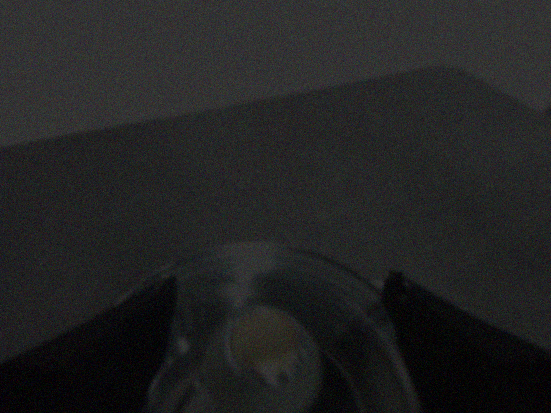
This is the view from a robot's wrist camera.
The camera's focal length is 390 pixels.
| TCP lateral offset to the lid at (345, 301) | Right by 52 mm. |
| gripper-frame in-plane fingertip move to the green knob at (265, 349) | Left by 9 mm / down by 73 mm. |
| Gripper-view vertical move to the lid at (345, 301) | Down. |
